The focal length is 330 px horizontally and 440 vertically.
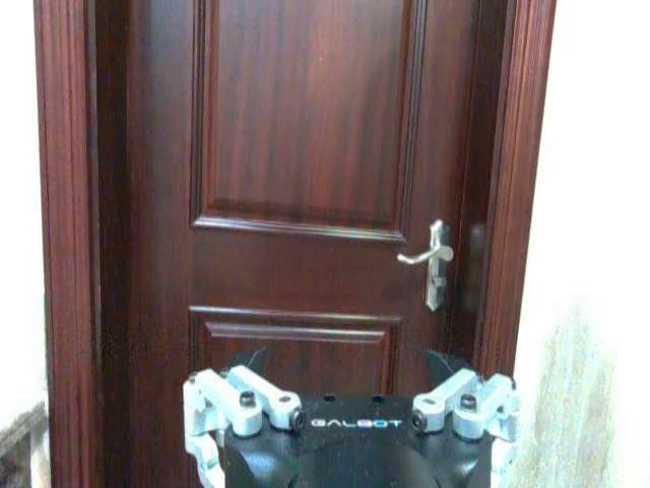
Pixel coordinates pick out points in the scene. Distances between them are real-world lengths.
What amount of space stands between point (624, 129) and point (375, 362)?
1.933 ft

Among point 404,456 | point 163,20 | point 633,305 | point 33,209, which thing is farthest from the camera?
point 633,305

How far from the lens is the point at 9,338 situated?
0.529 m

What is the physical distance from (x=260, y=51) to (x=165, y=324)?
1.472ft

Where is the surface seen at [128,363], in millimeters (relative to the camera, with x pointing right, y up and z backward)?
(-402, -172, -655)

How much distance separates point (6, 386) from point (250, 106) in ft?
1.773

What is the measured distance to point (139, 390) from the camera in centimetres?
67.1

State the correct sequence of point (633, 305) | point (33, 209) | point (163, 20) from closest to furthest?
point (33, 209) → point (163, 20) → point (633, 305)

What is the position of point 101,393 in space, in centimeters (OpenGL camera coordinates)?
(-39.8, -18.9, -56.9)

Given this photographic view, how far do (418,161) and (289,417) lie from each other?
621 mm

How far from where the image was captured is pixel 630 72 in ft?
2.014

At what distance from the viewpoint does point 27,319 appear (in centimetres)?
53.1

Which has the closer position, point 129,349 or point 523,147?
point 523,147

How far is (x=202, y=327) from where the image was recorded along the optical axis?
26.41 inches

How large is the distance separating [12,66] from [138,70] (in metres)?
0.173

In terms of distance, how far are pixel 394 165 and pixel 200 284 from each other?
43.5cm

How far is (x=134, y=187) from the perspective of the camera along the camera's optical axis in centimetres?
63.2

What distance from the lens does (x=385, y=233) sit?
69.2cm

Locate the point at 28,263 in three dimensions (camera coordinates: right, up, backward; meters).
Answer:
(-0.491, -0.018, -0.534)

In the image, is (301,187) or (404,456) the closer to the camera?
(404,456)

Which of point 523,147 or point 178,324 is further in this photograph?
point 178,324

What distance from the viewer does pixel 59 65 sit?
501 mm

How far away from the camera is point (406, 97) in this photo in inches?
26.38
